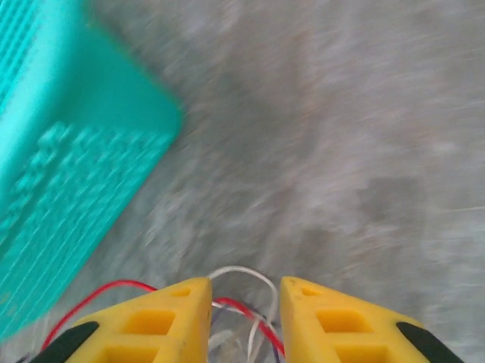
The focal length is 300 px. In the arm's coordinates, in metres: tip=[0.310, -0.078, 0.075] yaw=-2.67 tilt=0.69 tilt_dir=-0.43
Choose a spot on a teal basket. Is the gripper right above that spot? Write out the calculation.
Teal basket: at (88, 125)
Spot straight below the gripper: (303, 256)
Error right in the picture ≈ -0.055 m
Error up in the picture ≈ 0.056 m
Picture right, in the arm's axes = (cos(yaw), sin(yaw)) = (cos(-2.67), sin(-2.67)) = (-0.891, -0.454)
Picture up, in the arm's axes = (-sin(yaw), cos(yaw)) = (0.454, -0.891)
Move = error right × picture right + error up × picture up = -0.055 × (-0.891, -0.454) + 0.056 × (0.454, -0.891) = (0.074, -0.025) m
New position = tip + move = (0.310, -0.078) + (0.074, -0.025) = (0.384, -0.103) m
Length of the move = √(0.074² + (-0.025)²) = 0.078 m
Lined up (within 0.02 m)? 0.078 ≥ 0.02, so no
